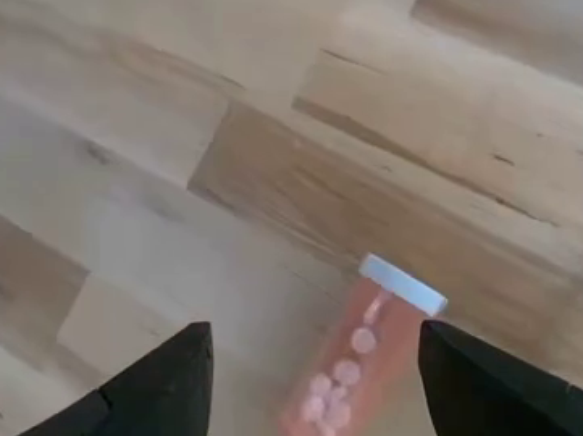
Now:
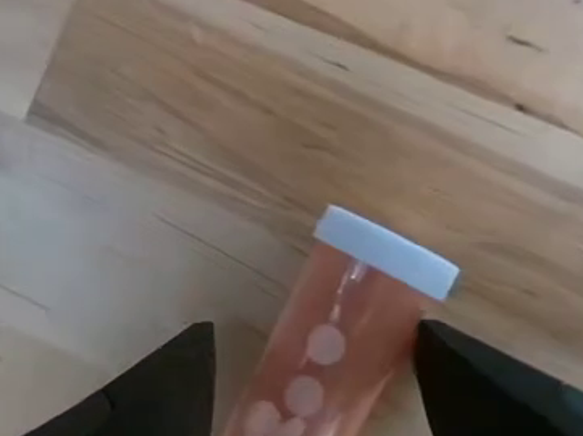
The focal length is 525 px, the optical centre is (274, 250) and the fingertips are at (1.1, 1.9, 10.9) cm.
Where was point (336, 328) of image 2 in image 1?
[370, 331]
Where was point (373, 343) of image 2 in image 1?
[394, 341]
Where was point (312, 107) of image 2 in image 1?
[367, 193]
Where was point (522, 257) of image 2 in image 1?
[498, 297]
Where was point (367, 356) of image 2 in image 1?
[390, 349]
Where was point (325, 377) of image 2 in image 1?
[361, 360]
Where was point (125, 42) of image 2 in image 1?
[252, 146]
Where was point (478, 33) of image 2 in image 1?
[476, 152]
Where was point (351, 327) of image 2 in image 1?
[379, 330]
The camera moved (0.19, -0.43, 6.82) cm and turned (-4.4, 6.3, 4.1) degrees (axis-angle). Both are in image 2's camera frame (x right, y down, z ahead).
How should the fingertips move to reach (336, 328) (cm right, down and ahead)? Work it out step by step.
Same point in image 1: (370, 331)
Lens distortion: small
Corrected for the turn = (370, 331) rotated by (4.4, -6.3, -4.1) degrees = (315, 284)
Shift in y = 284 - 328 = -44 px
Pixels from centre = 284 - 250 = 34 px
Depth = (focal length * move down - pixels from centre * move ahead) / shift = (525 * (-0.43) - 34 * 6.82) / (-44) = (-225.75 - 231.88) / (-44) = -457.63 / (-44) = 10.4 cm
Right of the camera = (x - centre x) * depth / focal length = (336 - 274) * 10.4 / 525 = 1.2 cm
Down from the camera = (y - centre y) * depth / focal length = (328 - 250) * 10.4 / 525 = 1.5 cm
From the fingertips = (right, down, depth) - fingertips = (1.2, 1.5, 10.4) - (1.1, 1.9, 10.9) = (0.1, -0.4, -0.5) cm
Between the fingers? yes
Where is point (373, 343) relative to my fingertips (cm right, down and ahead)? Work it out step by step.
Same point in image 1: (394, 341)
Lens distortion: small
Corrected for the turn = (394, 341) rotated by (4.4, -6.3, -4.1) degrees = (338, 292)
Shift in y = 292 - 343 = -51 px
Pixels from centre = 292 - 250 = 42 px
Depth = (focal length * move down - pixels from centre * move ahead) / shift = (525 * (-0.43) - 42 * 6.82) / (-51) = (-225.75 - 286.44) / (-51) = -512.19 / (-51) = 10.0 cm
Right of the camera = (x - centre x) * depth / focal length = (373 - 274) * 10.0 / 525 = 1.9 cm
Down from the camera = (y - centre y) * depth / focal length = (343 - 250) * 10.0 / 525 = 1.8 cm
From the fingertips = (right, down, depth) - fingertips = (1.9, 1.8, 10.0) - (1.1, 1.9, 10.9) = (0.8, -0.1, -0.9) cm
Between the fingers? yes
